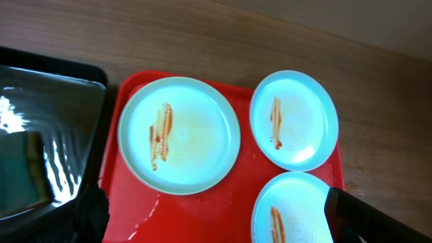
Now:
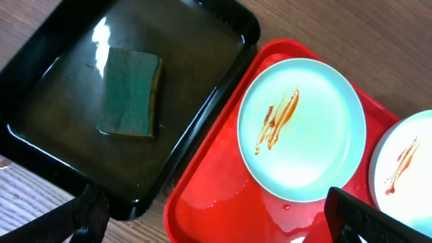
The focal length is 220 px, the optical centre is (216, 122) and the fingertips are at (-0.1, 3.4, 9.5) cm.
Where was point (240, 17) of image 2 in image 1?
[87, 71]
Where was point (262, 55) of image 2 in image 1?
[124, 91]
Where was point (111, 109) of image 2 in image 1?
out of view
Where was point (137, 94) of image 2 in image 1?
[12, 170]
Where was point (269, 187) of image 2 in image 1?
[179, 190]
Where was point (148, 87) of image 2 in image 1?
[22, 160]
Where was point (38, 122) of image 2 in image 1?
out of view
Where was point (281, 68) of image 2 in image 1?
[145, 94]
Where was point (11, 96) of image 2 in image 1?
out of view
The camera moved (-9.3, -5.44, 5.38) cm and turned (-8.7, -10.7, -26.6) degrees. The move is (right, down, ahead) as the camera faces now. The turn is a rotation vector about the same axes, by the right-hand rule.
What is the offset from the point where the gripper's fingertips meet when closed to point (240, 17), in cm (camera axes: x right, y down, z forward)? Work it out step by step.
Same point in image 1: (87, 71)
Lens distortion: small
Corrected for the turn = (87, 71) rotated by (8.7, 10.7, 26.6) degrees = (172, -3)
Parallax in x = 172 - 240 = -68 px
Pixels from centre = 172 - 216 = -44 px
Depth = (focal length · move right - pixels from centre · move ahead) / parallax = (220 · (-9.3) - (-44) · 5.38) / (-68) = (-2046 - (-236.72)) / (-68) = -1809.28 / (-68) = 26.6 cm
Right of the camera = (x - centre x) · depth / focal length = (240 - 216) · 26.6 / 220 = 2.9 cm
Down from the camera = (y - centre y) · depth / focal length = (17 - 122) · 26.6 / 220 = -12.7 cm
From the fingertips = (right, down, depth) - fingertips = (2.9, -12.7, 26.6) - (-0.1, 3.4, 9.5) = (3.0, -16.1, 17.1) cm
Would closing now pinch that exact spot? no
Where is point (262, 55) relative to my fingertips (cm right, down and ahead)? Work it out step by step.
Same point in image 1: (124, 91)
Lens distortion: small
Corrected for the turn = (124, 91) rotated by (8.7, 10.7, 26.6) degrees = (196, 30)
Parallax in x = 196 - 262 = -66 px
Pixels from centre = 196 - 216 = -20 px
Depth = (focal length · move right - pixels from centre · move ahead) / parallax = (220 · (-9.3) - (-20) · 5.38) / (-66) = (-2046 - (-107.6)) / (-66) = -1938.4 / (-66) = 29.4 cm
Right of the camera = (x - centre x) · depth / focal length = (262 - 216) · 29.4 / 220 = 6.1 cm
Down from the camera = (y - centre y) · depth / focal length = (55 - 122) · 29.4 / 220 = -9.0 cm
From the fingertips = (right, down, depth) - fingertips = (6.1, -9.0, 29.4) - (-0.1, 3.4, 9.5) = (6.2, -12.4, 19.9) cm
Would closing now pinch that exact spot? no
